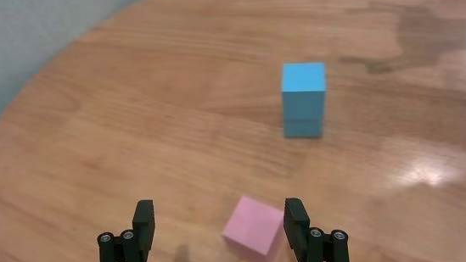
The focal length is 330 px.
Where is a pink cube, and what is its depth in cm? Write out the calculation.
Location: (254, 229)
Edges: (243, 256), (265, 204)
Size in the image = √((265 − 243)² + (256 − 204)²) = 56 px
Physical size ≈ 3.5 cm
Distance from the camera = focal length × physical size ÷ size in the image = 330 × 3.5 ÷ 56 = 20.6 cm
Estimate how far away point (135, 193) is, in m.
0.28
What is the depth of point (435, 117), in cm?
26.2
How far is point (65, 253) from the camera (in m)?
0.26
